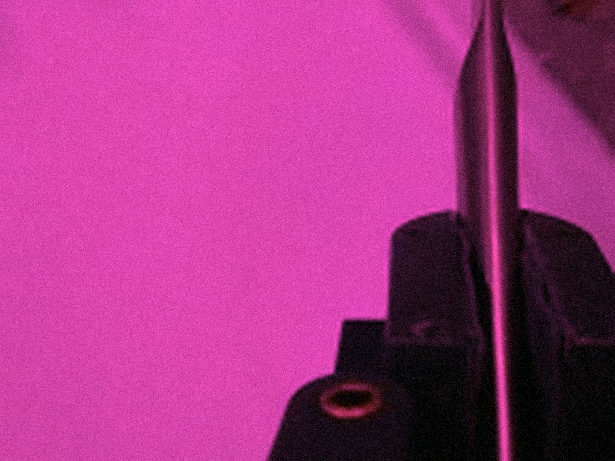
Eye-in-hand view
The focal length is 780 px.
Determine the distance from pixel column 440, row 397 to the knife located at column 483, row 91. ~7.4 cm
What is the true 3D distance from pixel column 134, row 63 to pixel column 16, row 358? ~10.6 cm
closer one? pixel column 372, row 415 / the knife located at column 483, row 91 pixel column 372, row 415
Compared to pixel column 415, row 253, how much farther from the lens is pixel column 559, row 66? ~13.3 cm
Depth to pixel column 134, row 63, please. ~27.4 cm
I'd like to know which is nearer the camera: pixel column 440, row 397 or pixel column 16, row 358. pixel column 440, row 397
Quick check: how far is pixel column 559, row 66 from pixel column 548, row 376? ~17.3 cm
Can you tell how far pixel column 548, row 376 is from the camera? ~7.8 cm
